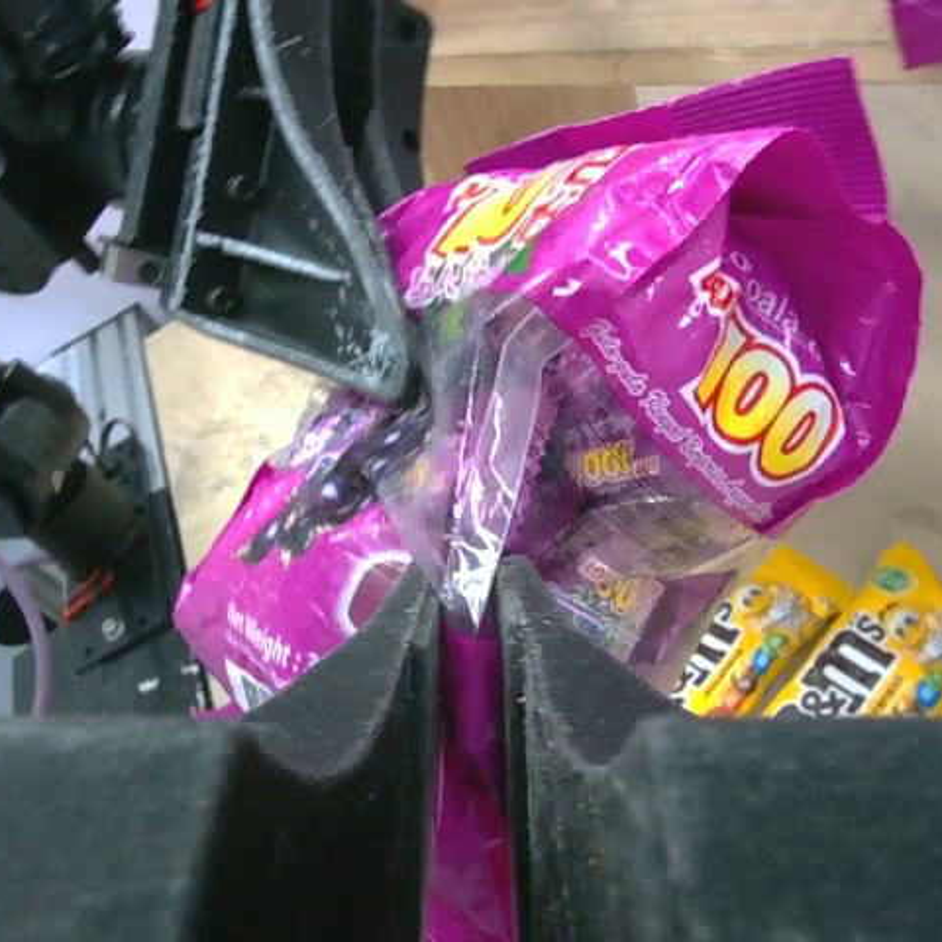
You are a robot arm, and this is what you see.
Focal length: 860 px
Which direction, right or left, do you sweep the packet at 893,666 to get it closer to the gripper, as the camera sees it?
left

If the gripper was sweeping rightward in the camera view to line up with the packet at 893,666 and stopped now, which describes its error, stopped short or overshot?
stopped short

